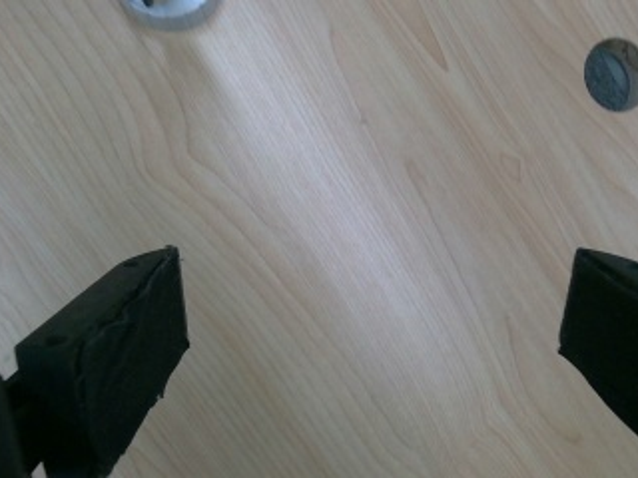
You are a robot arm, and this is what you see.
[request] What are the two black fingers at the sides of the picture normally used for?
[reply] Gripping and picking up objects.
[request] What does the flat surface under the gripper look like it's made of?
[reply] It looks like light-coloured wood or a wood-effect laminate.
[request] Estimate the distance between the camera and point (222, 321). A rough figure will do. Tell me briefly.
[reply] About 0.25 metres from the camera.
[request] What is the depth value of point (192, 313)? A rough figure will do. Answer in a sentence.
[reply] I'd say 0.25 metres.
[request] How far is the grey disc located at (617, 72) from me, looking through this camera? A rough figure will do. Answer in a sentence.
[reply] The depth is 0.28 metres.
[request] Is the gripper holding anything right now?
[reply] No, its black fingers are open with nothing between them.
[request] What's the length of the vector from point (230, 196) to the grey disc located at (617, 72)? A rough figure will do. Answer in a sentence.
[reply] My estimate is 0.27 metres.
